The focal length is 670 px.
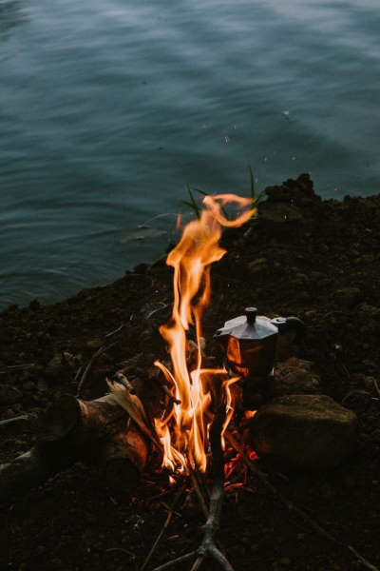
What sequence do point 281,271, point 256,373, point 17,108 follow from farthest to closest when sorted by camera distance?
1. point 17,108
2. point 281,271
3. point 256,373

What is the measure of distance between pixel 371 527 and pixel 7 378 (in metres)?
2.15

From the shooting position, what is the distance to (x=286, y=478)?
2.81m

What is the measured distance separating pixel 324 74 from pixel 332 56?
2.92ft

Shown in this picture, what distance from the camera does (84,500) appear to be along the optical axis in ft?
9.17

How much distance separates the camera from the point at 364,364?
353cm

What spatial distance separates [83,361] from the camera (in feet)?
12.9

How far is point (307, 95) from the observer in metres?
9.51

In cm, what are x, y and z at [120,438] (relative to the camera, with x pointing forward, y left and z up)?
(283, 30, -65)

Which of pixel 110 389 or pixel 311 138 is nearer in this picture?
pixel 110 389

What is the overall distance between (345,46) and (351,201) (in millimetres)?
6865

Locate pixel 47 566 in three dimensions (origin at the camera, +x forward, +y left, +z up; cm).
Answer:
(250, 53, -105)

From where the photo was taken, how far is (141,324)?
162 inches

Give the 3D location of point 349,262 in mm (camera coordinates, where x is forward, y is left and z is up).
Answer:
(4785, -1139, 167)

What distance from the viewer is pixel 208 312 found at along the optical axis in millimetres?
4148

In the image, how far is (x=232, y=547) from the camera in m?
2.51

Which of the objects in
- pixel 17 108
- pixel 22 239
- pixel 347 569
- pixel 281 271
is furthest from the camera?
pixel 17 108

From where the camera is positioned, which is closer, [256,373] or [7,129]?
[256,373]

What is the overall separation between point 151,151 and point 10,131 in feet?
7.27

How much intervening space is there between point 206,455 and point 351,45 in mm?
10399

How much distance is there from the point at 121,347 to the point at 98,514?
1356mm

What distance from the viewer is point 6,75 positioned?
38.5ft

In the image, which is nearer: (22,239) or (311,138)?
(22,239)
